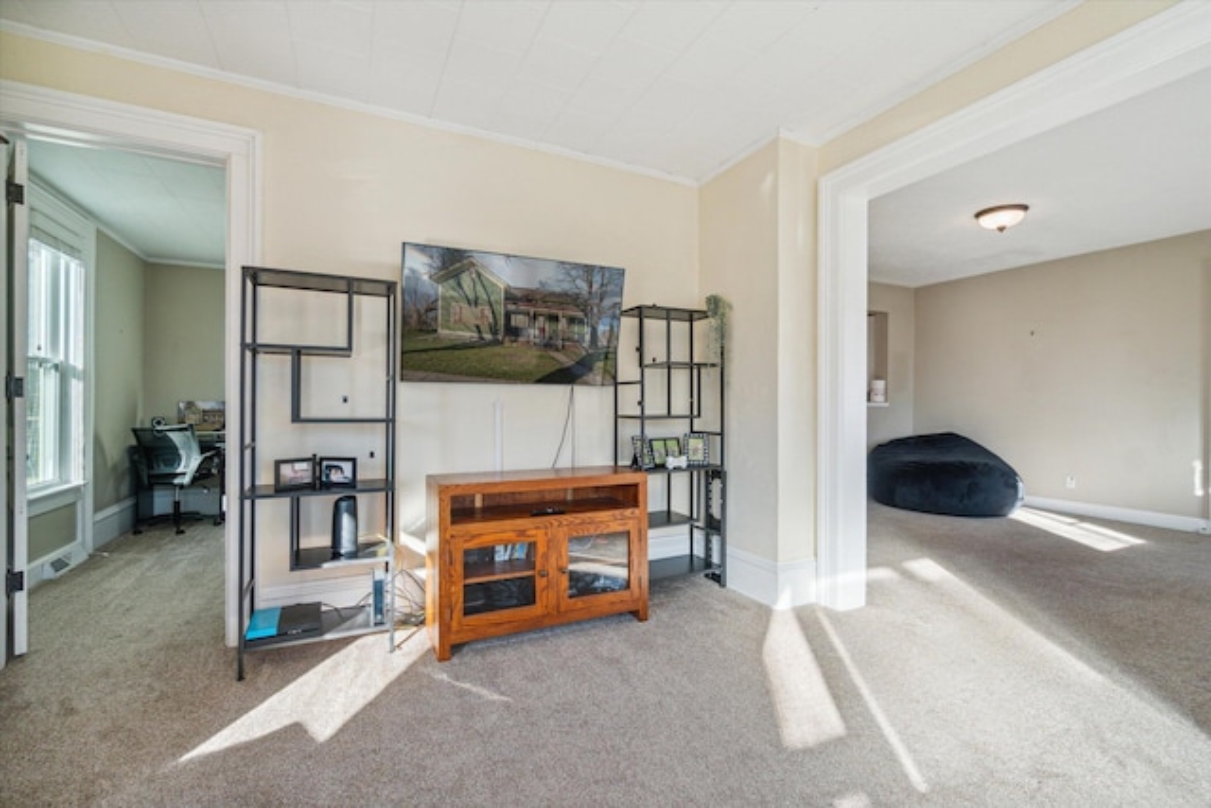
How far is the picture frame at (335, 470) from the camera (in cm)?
260.2
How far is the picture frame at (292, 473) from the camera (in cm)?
253.5
